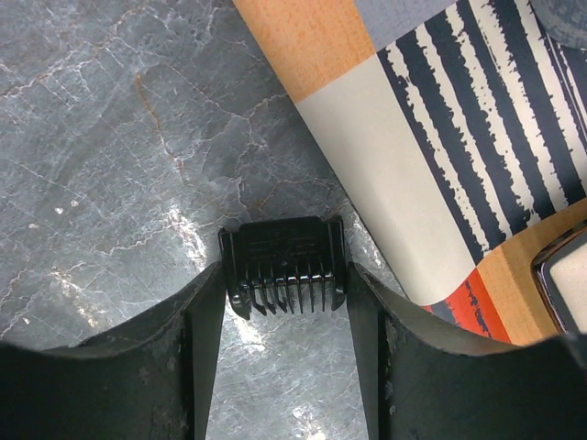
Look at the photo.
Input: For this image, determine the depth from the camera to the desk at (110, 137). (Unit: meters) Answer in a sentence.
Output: The desk at (110, 137) sits 0.137 meters from the camera.
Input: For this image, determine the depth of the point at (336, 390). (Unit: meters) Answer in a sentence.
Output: The point at (336, 390) sits 0.172 meters from the camera.
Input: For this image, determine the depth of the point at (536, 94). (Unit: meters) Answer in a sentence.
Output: The point at (536, 94) sits 0.134 meters from the camera.
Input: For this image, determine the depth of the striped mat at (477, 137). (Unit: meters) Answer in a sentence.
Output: The striped mat at (477, 137) sits 0.137 meters from the camera.
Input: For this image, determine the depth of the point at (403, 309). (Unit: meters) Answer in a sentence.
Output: The point at (403, 309) sits 0.094 meters from the camera.
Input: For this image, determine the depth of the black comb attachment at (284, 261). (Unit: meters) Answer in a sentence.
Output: The black comb attachment at (284, 261) sits 0.139 meters from the camera.
